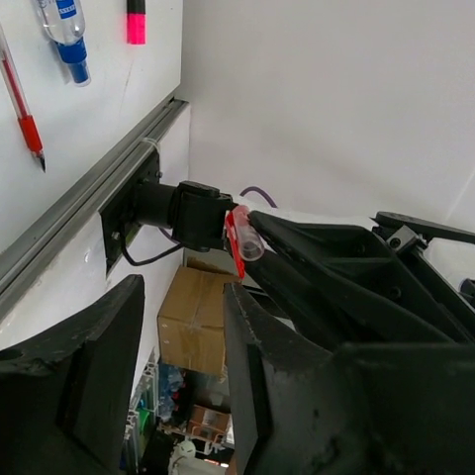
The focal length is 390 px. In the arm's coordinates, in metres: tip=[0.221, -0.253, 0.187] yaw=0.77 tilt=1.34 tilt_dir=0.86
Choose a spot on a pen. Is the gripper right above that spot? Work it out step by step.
Pen: pixel (0, 37)
Where the gripper would land: left of the image
Gap right in the image ≈ 0.151 m
Gap up in the image ≈ 0.031 m
Image right, in the arm's axes = (cos(yaw), sin(yaw)) = (cos(0.77), sin(0.77)) = (0.718, 0.696)
Image up, in the arm's axes = (-sin(yaw), cos(yaw)) = (-0.696, 0.718)
Move = gap right · image right + gap up · image up = 0.151 · (0.718, 0.696) + 0.031 · (-0.696, 0.718) = (0.087, 0.127) m
Target = tip + move = (0.221, -0.253) + (0.087, 0.127) = (0.308, -0.126) m
Distance to move = √(0.087² + 0.127²) = 0.154 m
Lined up (within 0.02 m)? 0.154 ≥ 0.02, so no
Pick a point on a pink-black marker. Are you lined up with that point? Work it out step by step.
Pink-black marker: pixel (134, 32)
Where the gripper would land: left of the image
Gap right in the image ≈ 0.368 m
Gap up in the image ≈ -0.030 m
Image right, in the arm's axes = (cos(yaw), sin(yaw)) = (cos(0.77), sin(0.77)) = (0.718, 0.696)
Image up, in the arm's axes = (-sin(yaw), cos(yaw)) = (-0.696, 0.718)
Move = gap right · image right + gap up · image up = 0.368 · (0.718, 0.696) + (-0.030) · (-0.696, 0.718) = (0.285, 0.235) m
Target = tip + move = (0.221, -0.253) + (0.285, 0.235) = (0.506, -0.018) m
Distance to move = √(0.285² + 0.235²) = 0.369 m
Lined up (within 0.02 m)? 0.369 ≥ 0.02, so no
